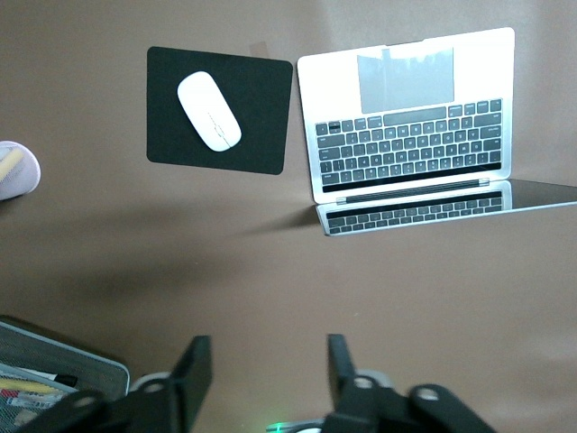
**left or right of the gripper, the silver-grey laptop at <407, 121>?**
Should be right.

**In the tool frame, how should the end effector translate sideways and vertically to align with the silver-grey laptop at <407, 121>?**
Move 17.9 centimetres right and 17.5 centimetres up.

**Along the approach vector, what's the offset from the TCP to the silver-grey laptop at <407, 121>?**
35.9 centimetres in the pointing direction.

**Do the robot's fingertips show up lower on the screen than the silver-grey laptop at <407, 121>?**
Yes.

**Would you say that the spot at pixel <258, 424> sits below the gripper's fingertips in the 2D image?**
Yes.

